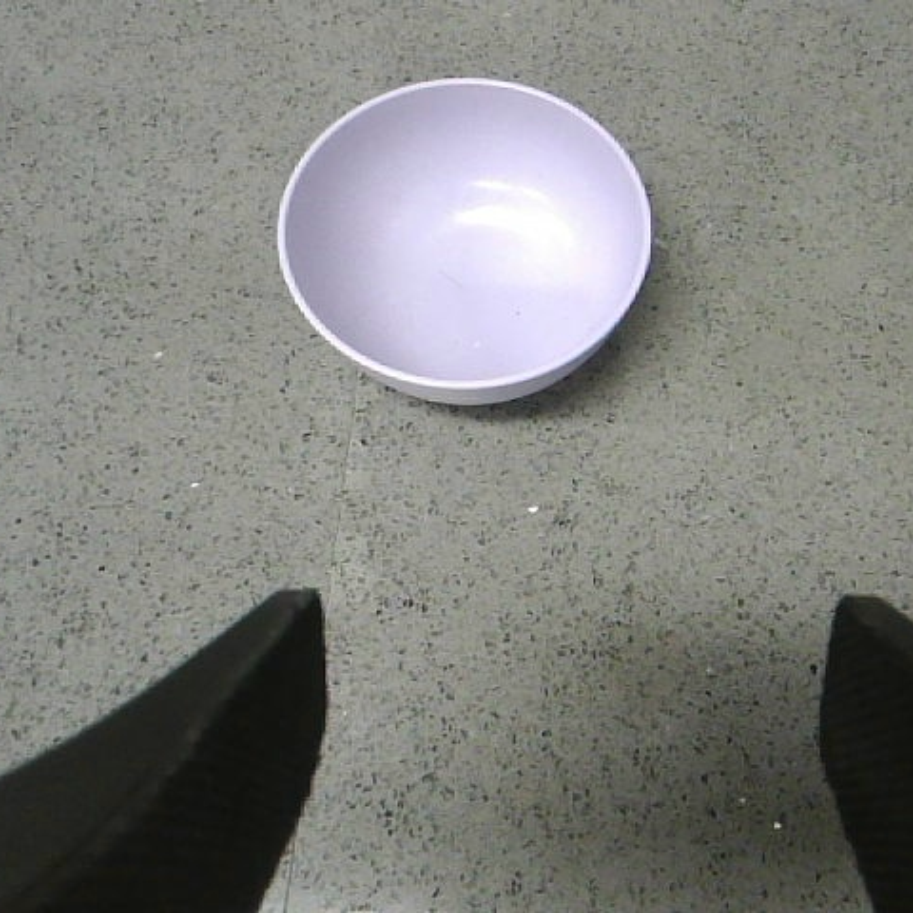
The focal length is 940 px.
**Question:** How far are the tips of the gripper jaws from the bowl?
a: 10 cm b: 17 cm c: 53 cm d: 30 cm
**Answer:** d

